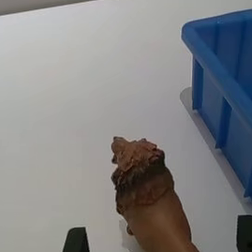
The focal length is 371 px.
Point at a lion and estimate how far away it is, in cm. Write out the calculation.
Position in the image: (156, 222)
Edge pixels: (130, 235), (184, 214)
Apparent size = √((184 − 130)² + (235 − 214)²) = 58 px
True size ≈ 2.8 cm
Depth = focal length × true size ÷ apparent size = 371 × 2.8 ÷ 58 = 17.9 cm
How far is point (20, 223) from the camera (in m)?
0.235
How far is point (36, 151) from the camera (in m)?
0.278
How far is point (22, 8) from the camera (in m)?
0.456
